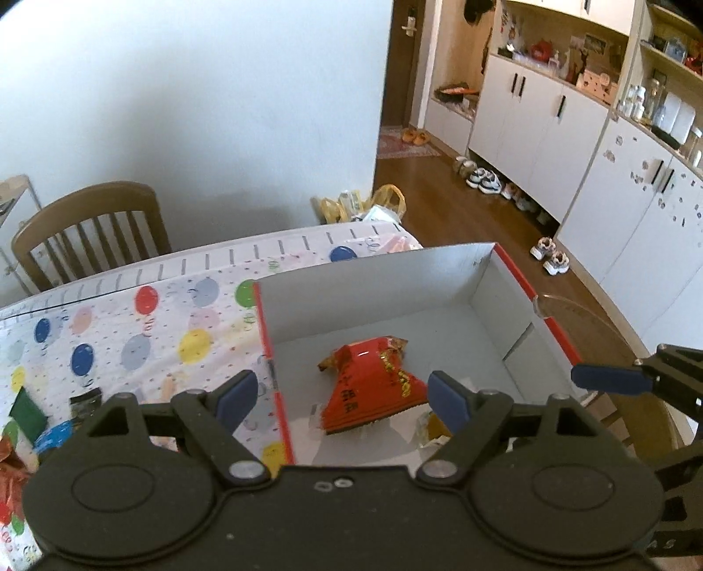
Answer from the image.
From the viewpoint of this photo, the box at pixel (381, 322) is 15.8 inches away.
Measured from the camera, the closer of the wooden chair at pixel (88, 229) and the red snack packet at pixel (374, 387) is the red snack packet.
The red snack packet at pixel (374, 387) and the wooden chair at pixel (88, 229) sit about 31.7 inches from each other.
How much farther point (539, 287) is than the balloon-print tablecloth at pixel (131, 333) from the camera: 45.3 inches.
